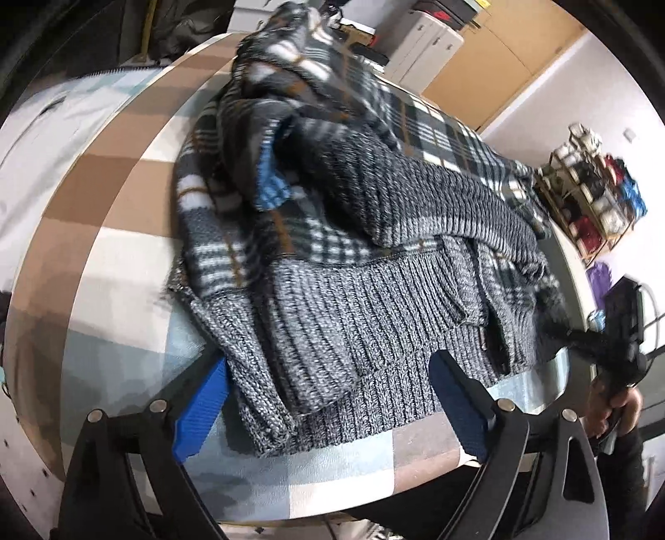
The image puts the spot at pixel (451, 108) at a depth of 146 centimetres.
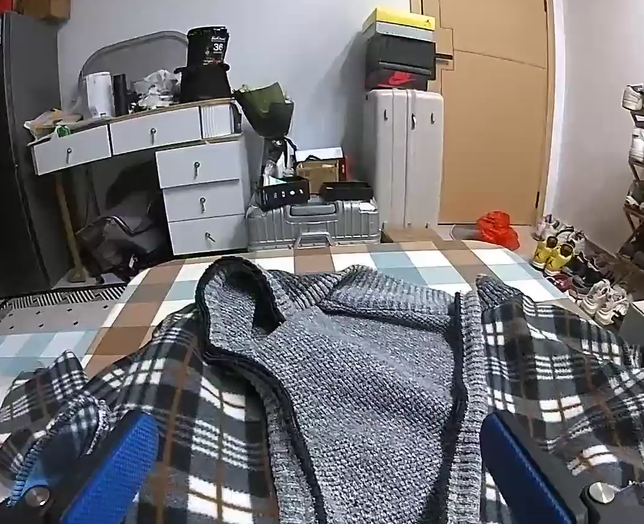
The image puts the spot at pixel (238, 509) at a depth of 19 centimetres.
